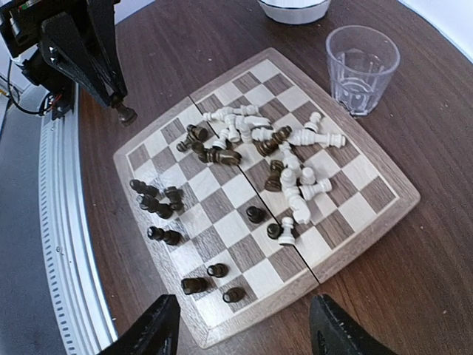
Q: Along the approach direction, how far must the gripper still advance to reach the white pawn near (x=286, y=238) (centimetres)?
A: About 12 cm.
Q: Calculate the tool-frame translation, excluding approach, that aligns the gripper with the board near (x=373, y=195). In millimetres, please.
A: 136 mm to the right / 27 mm down.
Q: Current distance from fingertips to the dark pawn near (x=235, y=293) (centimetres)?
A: About 14 cm.
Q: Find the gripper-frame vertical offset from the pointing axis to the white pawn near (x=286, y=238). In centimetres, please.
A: 6 cm down.
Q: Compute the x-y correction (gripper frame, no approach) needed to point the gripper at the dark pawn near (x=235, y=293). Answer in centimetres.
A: 1 cm to the left / 11 cm down.
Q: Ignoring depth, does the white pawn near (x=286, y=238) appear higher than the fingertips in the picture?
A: Yes.
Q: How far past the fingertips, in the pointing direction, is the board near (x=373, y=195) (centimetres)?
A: About 15 cm.
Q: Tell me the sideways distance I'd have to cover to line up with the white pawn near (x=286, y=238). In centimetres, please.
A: 4 cm to the right.
